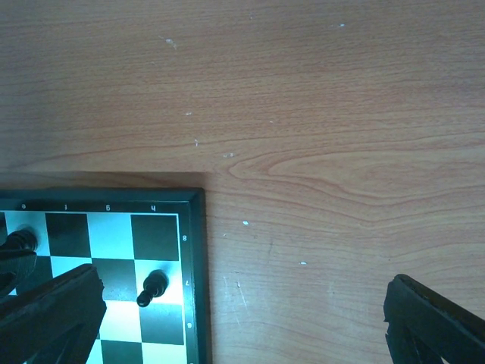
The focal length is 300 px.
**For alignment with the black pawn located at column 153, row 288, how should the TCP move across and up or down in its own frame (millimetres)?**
You'd move 61 mm to the left and 74 mm down.

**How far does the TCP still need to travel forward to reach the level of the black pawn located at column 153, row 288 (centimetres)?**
Approx. 7.1 cm.

